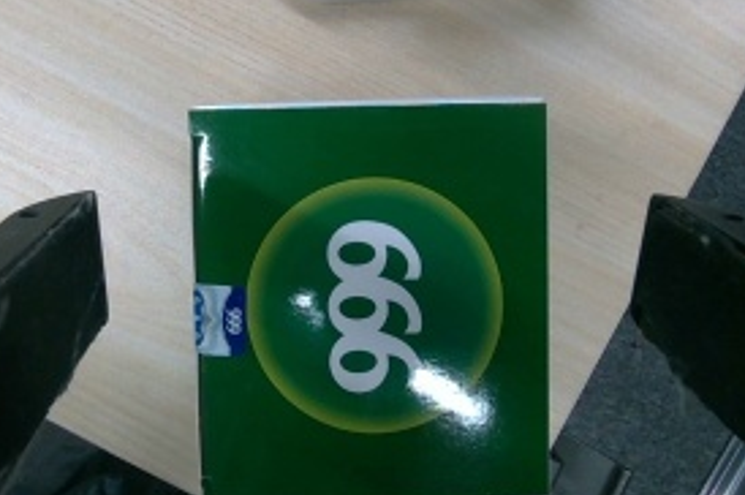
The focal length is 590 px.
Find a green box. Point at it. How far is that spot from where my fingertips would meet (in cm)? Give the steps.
Where the fingertips would meet: at (361, 211), depth ≈ 11.2 cm
Green box: at (373, 202), depth ≈ 12.3 cm
Forward = object depth − fingertip depth = 12.3 − 11.2 = 1.1 cm
Right of the fingertips ≈ 0.3 cm
Down from the fingertips ≈ -0.1 cm
Total distance = √(forward² + right² + down²) = √(1.1² + 0.3² + (-0.1)²) = 1.1 cm
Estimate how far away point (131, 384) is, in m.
0.202
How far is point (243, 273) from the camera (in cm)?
12.4
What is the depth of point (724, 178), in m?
0.775
